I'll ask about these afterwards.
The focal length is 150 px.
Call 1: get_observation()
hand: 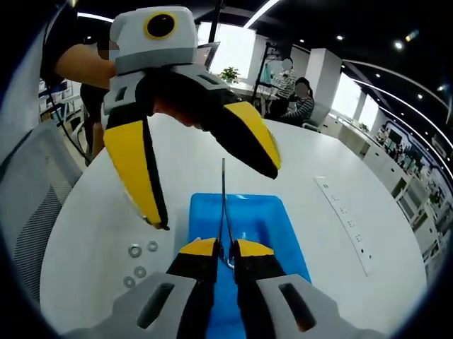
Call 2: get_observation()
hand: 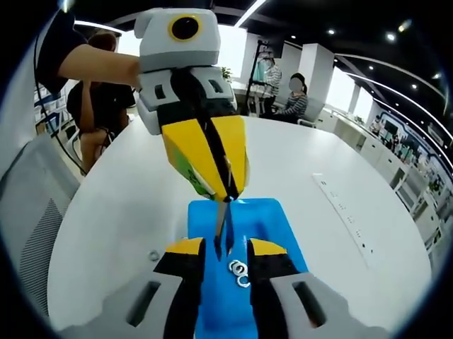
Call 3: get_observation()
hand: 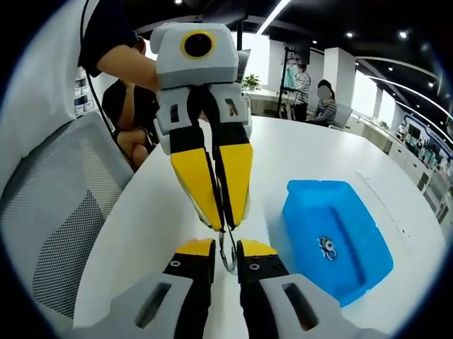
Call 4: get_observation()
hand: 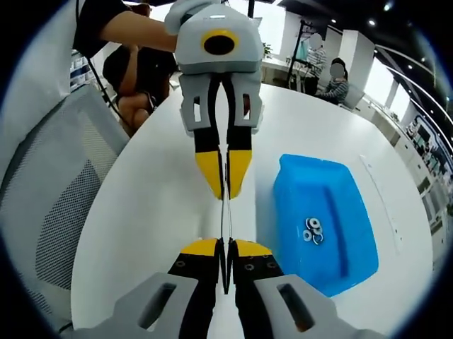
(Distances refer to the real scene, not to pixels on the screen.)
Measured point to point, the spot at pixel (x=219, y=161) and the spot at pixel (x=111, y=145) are 25.0cm apart.
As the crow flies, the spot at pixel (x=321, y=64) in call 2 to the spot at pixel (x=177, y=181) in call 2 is 447.0cm.
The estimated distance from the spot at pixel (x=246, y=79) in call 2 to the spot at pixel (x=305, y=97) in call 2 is 265.1cm.
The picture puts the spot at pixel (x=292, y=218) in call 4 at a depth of 13.4cm.
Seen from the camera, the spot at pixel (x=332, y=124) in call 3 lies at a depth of 161.8cm.
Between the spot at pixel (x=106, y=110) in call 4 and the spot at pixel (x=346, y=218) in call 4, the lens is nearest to the spot at pixel (x=346, y=218) in call 4.
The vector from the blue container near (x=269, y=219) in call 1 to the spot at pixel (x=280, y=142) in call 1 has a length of 36.2cm.
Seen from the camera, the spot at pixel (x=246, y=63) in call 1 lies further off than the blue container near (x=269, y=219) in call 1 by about 310.4cm.
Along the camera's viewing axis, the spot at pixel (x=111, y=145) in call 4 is 23.0cm out.
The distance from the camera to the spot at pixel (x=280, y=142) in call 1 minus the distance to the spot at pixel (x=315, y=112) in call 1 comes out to -123.6cm.
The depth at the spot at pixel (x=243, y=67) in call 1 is 338.9cm.
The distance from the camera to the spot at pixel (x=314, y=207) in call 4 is 18.6cm.
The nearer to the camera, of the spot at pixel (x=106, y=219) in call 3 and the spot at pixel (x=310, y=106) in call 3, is the spot at pixel (x=106, y=219) in call 3.
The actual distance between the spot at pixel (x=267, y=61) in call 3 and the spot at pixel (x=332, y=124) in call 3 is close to 295.4cm.
